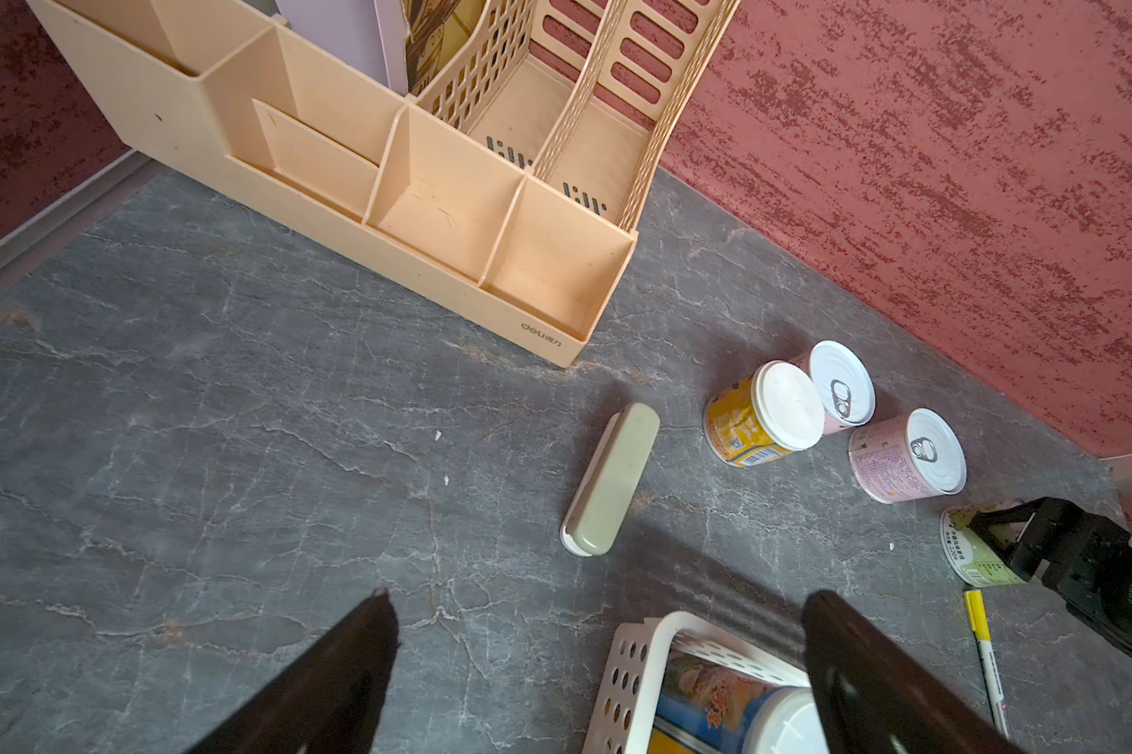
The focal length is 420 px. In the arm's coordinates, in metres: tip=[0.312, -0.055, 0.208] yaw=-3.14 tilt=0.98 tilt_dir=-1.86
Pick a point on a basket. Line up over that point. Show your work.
Basket: at (610, 724)
Going straight down, the gripper lands at: (473, 599)
Error right in the picture: about 0.075 m
Error up in the picture: about -0.058 m
Picture right, in the arm's axes = (cos(yaw), sin(yaw)) = (cos(-3.14), sin(-3.14)) = (-1.000, -0.002)
Picture up, in the arm's axes = (-sin(yaw), cos(yaw)) = (0.002, -1.000)
Move = error right * picture right + error up * picture up = 0.075 * (-1.000, -0.002) + (-0.058) * (0.002, -1.000) = (-0.075, 0.058) m
Target = tip + move = (0.312, -0.055) + (-0.075, 0.058) = (0.237, 0.003) m
Length of the move = sqrt((-0.075)^2 + 0.058^2) = 0.095 m
Lined up before moving (within 0.02 m)? 0.095 >= 0.02, so no
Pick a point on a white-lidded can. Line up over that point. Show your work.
White-lidded can: at (907, 453)
Going straight down, the gripper lands at: (473, 599)
Error right in the picture: about 0.357 m
Error up in the picture: about 0.106 m
Picture right, in the arm's axes = (cos(yaw), sin(yaw)) = (cos(-3.14), sin(-3.14)) = (-1.000, -0.002)
Picture up, in the arm's axes = (-sin(yaw), cos(yaw)) = (0.002, -1.000)
Move = error right * picture right + error up * picture up = 0.357 * (-1.000, -0.002) + 0.106 * (0.002, -1.000) = (-0.357, -0.107) m
Target = tip + move = (0.312, -0.055) + (-0.357, -0.107) = (-0.045, -0.162) m
Length of the move = sqrt((-0.357)^2 + (-0.107)^2) = 0.373 m
Lined up before moving (within 0.02 m)? 0.373 >= 0.02, so no
